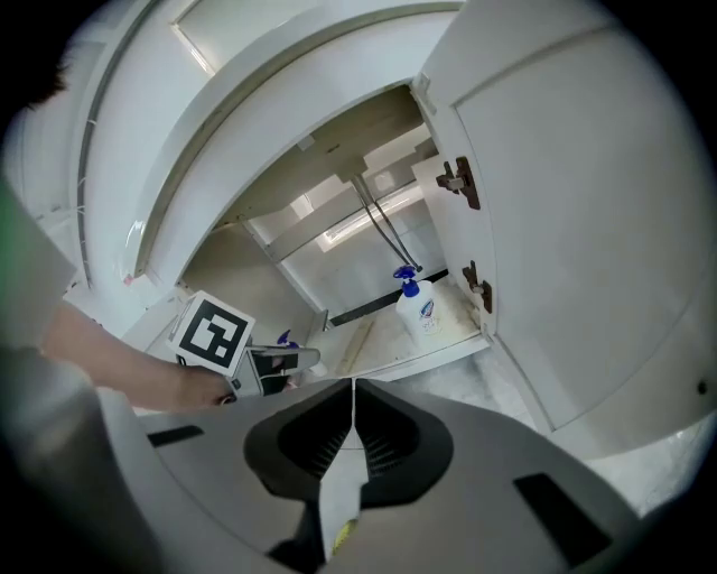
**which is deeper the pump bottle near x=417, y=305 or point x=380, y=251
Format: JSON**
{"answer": "point x=380, y=251"}

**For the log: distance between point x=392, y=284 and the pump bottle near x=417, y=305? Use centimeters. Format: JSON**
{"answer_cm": 49}

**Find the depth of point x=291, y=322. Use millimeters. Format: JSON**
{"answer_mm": 616}

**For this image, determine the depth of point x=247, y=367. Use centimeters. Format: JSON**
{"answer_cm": 15}

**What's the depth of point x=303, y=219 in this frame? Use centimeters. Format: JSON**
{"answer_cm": 58}

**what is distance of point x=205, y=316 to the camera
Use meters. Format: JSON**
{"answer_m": 0.13}

